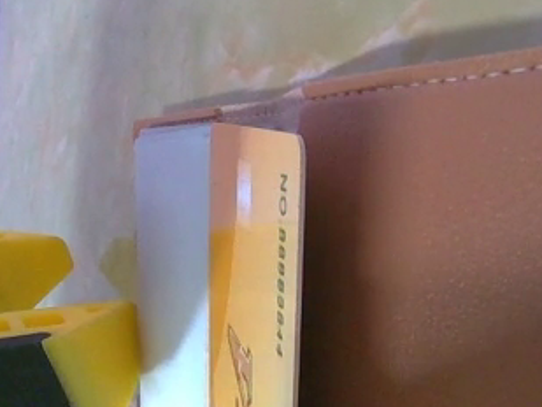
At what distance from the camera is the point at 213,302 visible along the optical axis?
0.419 ft

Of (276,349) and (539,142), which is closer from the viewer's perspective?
(539,142)

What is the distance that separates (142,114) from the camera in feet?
0.724

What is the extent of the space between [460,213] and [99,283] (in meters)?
0.197

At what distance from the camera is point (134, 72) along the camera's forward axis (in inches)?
9.10

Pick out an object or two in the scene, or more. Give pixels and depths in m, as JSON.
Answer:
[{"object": "open card holder", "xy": [484, 290], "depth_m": 0.081}]

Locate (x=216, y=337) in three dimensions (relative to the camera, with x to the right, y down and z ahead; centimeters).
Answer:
(-1.0, 2.5, 12.7)

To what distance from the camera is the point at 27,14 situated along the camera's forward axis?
0.460 m

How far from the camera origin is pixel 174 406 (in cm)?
15.3

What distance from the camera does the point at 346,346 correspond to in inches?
4.14

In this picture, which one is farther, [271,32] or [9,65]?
[9,65]

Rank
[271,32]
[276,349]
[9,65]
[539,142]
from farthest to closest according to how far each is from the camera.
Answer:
[9,65]
[271,32]
[276,349]
[539,142]

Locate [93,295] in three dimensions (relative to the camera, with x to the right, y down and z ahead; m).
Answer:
(-0.069, 0.036, 0.265)

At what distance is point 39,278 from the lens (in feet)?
0.877

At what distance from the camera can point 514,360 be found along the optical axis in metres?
0.077

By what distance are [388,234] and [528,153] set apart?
1.04 inches

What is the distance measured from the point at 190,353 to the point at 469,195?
8.1cm

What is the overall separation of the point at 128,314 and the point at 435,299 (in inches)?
4.21
